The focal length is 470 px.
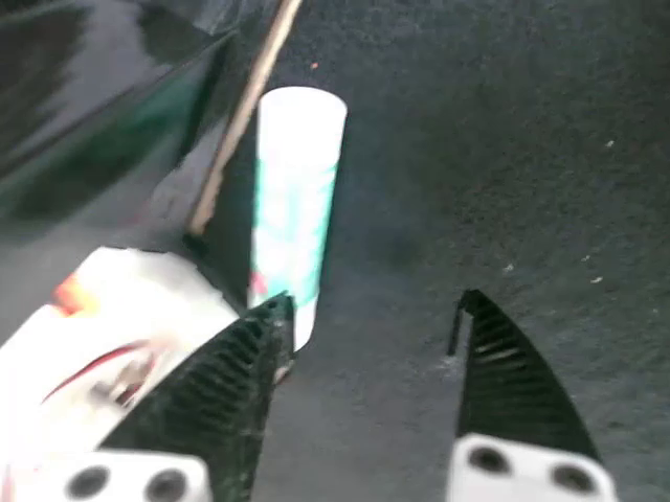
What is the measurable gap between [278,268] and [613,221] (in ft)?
0.313

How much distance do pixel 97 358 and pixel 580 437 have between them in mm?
150

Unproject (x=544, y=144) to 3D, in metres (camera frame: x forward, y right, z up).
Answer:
(0.120, 0.054, 0.026)

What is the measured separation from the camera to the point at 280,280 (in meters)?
0.149

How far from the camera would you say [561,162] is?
0.400ft

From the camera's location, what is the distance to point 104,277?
0.542 ft

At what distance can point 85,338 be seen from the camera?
16.6cm

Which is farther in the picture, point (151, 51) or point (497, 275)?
point (497, 275)

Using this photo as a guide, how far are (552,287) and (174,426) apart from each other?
114 mm

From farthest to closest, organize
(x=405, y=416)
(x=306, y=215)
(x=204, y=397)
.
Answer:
(x=405, y=416), (x=306, y=215), (x=204, y=397)

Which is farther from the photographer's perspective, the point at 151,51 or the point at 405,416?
the point at 405,416

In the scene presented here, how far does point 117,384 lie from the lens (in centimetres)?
17.1

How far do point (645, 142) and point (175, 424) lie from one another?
0.123 meters

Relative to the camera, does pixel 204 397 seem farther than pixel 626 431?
No

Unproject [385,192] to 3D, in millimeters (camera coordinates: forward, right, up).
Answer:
(136, 16, 16)

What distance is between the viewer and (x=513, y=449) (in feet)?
0.256

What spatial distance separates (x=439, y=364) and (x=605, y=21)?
11.8 cm

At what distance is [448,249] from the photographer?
0.143 m

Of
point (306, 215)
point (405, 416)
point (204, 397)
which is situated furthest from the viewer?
point (405, 416)

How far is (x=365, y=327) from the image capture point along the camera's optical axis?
0.556 feet

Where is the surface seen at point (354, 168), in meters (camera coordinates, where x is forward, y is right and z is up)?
(0.133, 0.007, 0.022)

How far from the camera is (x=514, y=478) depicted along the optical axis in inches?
2.85

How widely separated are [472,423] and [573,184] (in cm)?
7.3
